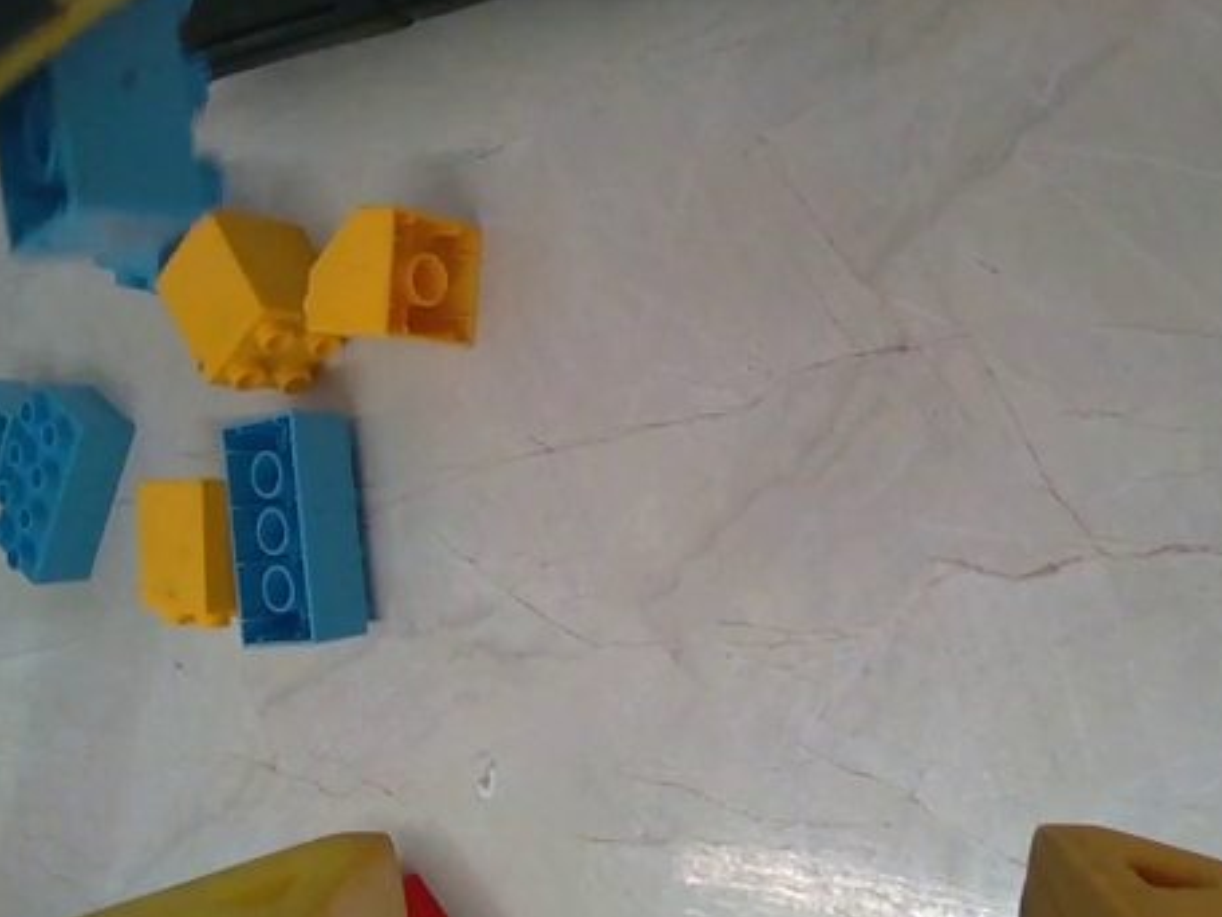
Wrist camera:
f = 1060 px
the yellow lego seen at (397,274) physical width	41 mm
the yellow lego seen at (397,274) camera range	259 mm
viewer distance to the yellow brick seen at (183,513)	298 mm
